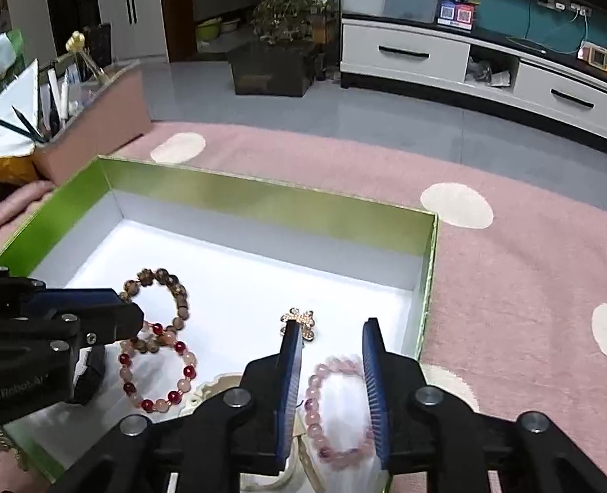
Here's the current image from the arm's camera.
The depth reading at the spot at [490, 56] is 1.33 meters.
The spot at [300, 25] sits 1.60 meters from the camera.
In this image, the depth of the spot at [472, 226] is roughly 0.29 meters.
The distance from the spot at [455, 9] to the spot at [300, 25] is 0.81 meters.
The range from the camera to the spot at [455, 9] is 1.24 meters.
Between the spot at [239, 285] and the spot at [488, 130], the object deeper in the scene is the spot at [488, 130].
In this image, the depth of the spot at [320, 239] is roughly 0.24 meters.
